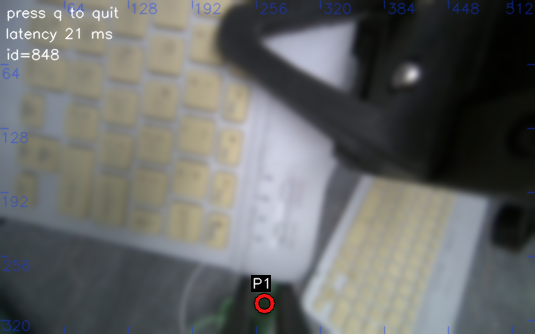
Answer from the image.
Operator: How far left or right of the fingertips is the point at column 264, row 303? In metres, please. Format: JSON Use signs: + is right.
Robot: {"right_m": -0.001}
